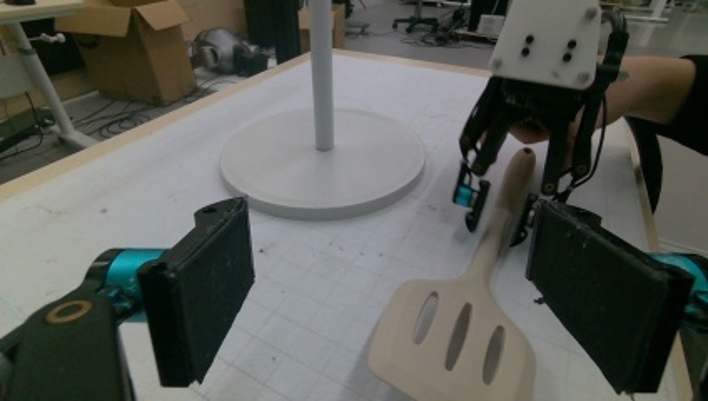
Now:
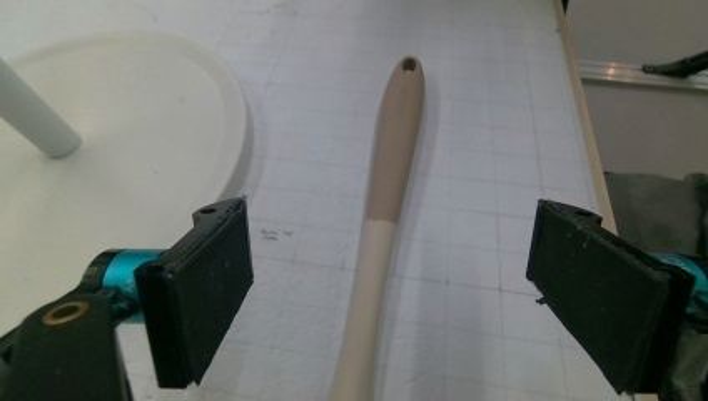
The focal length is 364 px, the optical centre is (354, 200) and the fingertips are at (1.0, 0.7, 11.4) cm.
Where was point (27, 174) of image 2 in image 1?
[305, 155]
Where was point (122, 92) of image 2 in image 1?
[356, 132]
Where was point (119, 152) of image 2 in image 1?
[353, 155]
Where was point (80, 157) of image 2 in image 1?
[332, 153]
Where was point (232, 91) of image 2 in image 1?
[417, 144]
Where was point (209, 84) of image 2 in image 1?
[405, 138]
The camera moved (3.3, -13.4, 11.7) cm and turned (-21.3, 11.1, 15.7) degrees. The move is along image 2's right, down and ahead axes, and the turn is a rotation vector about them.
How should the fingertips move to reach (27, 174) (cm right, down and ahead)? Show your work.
Match in image 1: (305, 155)
Lens distortion: small
Without the rotation = (305, 155) rotated by (21.3, -11.1, -15.7) degrees = (186, 28)
Parallax in x = 186 - 27 = 159 px
Pixels from centre = 186 - 354 = -168 px
Depth = (focal length × move right - pixels from centre × move ahead) / parallax = (364 × 3.3 - (-168) × 11.7) / 159 = (1201.2 - (-1965.6)) / 159 = 3166.8 / 159 = 19.9 cm
Right of the camera ≈ -18.1 cm
Down from the camera ≈ -1.4 cm
From the fingertips = (right, down, depth) - fingertips = (-18.1, -1.4, 19.9) - (1.0, 0.7, 11.4) = (-19.1, -2.1, 8.5) cm
Is that point where the fingertips would close? no
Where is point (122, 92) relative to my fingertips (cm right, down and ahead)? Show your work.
Match in image 1: (356, 132)
Lens distortion: small
Without the rotation = (356, 132) rotated by (21.3, -11.1, -15.7) degrees = (236, -16)
Parallax in x = 236 - 122 = 114 px
Pixels from centre = 236 - 354 = -118 px
Depth = (focal length × move right - pixels from centre × move ahead) / parallax = (364 × 3.3 - (-118) × 11.7) / 114 = (1201.2 - (-1380.6)) / 114 = 2581.8 / 114 = 22.6 cm
Right of the camera = (x - centre x) × depth / focal length = (122 - 354) × 22.6 / 364 = -14.4 cm
Down from the camera = (y - centre y) × depth / focal length = (92 - 200) × 22.6 / 364 = -6.7 cm
From the fingertips = (right, down, depth) - fingertips = (-14.4, -6.7, 22.6) - (1.0, 0.7, 11.4) = (-15.4, -7.4, 11.2) cm
Is that point where the fingertips would close? no
